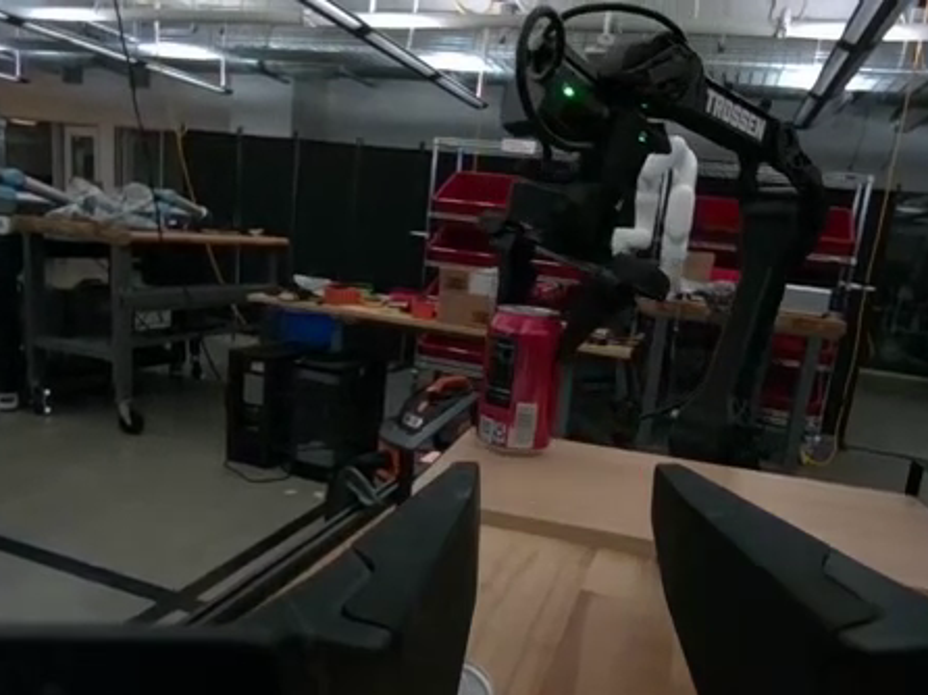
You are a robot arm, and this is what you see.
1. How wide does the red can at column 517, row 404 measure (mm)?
62
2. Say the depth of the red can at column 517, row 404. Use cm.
56.4
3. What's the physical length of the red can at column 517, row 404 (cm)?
12.2
